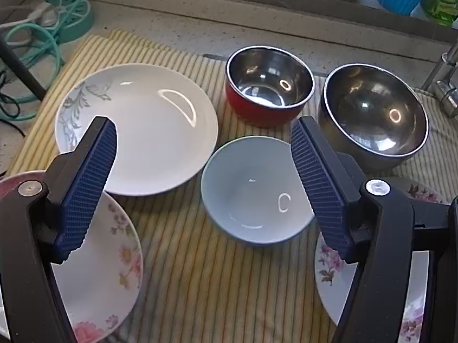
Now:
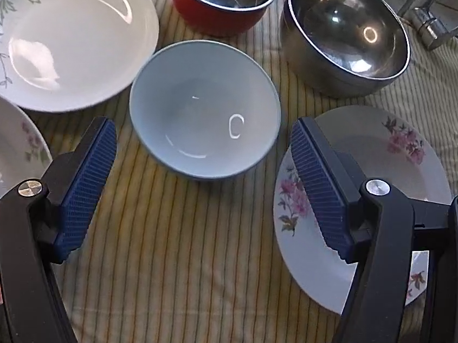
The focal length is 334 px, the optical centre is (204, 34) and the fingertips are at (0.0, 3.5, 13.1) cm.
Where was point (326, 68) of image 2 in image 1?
[356, 151]
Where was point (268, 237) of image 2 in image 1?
[310, 288]
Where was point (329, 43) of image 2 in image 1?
[360, 126]
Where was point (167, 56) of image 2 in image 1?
[228, 150]
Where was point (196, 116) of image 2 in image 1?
[251, 195]
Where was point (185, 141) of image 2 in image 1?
[243, 216]
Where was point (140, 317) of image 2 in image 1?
out of view
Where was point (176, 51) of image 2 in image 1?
[235, 145]
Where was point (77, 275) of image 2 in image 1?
[152, 322]
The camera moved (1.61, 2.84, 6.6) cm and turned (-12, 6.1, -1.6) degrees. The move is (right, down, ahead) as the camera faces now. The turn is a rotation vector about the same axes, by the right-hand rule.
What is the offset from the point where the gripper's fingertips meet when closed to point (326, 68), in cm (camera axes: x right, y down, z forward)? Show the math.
In image 1: (356, 151)
Lens distortion: too large to triangulate
Estimated depth ≈ 27.1 cm
Right of the camera ≈ 10.4 cm
Down from the camera ≈ 2.9 cm
Offset = (right, down, depth) − fingertips = (10.4, 2.9, 27.1) − (0.0, 3.5, 13.1) = (10.4, -0.6, 14.0) cm
Between the fingers? no
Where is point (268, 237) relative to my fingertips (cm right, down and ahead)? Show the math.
In image 1: (310, 288)
Lens distortion: too large to triangulate
Estimated depth ≈ 22.9 cm
Right of the camera ≈ 5.1 cm
Down from the camera ≈ 16.3 cm
Offset = (right, down, depth) − fingertips = (5.1, 16.3, 22.9) − (0.0, 3.5, 13.1) = (5.1, 12.8, 9.8) cm
Between the fingers? no
